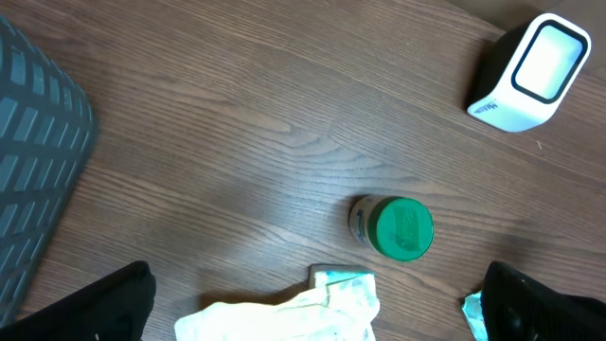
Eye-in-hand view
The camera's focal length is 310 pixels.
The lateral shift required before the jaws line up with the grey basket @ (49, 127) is 0.191 m left.
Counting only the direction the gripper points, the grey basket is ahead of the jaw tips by 0.149 m.
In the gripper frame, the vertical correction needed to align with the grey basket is 0.001 m up.
